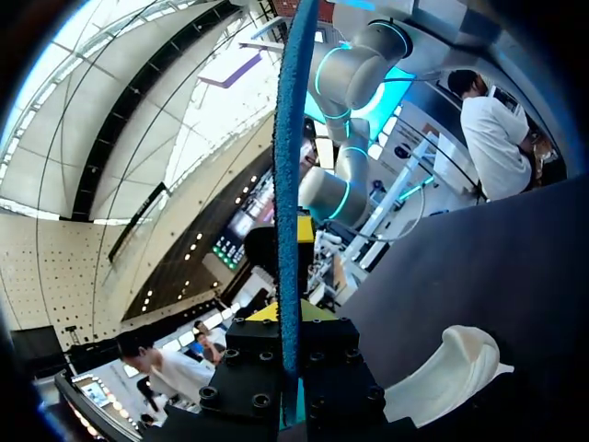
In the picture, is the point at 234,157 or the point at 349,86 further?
the point at 234,157

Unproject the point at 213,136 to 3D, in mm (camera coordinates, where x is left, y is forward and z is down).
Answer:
(2368, 5093, -2672)

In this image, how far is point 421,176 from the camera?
3.542 metres

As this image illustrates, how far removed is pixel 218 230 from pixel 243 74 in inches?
210.29

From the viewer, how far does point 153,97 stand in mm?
2688

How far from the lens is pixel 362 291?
0.832 meters

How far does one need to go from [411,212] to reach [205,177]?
17.979ft

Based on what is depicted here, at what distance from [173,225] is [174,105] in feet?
11.320

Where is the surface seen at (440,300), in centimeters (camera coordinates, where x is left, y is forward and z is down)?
(-30.9, 29.8, 15.7)

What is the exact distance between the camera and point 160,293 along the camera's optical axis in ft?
19.672

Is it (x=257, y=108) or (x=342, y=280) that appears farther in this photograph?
(x=257, y=108)

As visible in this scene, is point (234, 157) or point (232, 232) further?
point (232, 232)

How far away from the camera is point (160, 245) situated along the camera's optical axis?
4937mm

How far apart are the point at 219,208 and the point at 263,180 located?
67.83 inches

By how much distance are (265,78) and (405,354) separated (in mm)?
5779

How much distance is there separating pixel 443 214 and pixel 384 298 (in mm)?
363

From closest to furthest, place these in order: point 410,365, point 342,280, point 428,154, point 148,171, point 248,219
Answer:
point 410,365
point 428,154
point 342,280
point 148,171
point 248,219

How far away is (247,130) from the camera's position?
5.293 m

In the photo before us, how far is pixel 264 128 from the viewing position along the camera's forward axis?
5.401 meters

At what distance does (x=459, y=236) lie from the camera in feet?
1.197

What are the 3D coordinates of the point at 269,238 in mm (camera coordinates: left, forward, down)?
(37, 302, 21)

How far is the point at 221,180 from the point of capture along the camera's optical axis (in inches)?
217.06

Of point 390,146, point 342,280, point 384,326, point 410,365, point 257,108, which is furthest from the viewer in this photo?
point 257,108
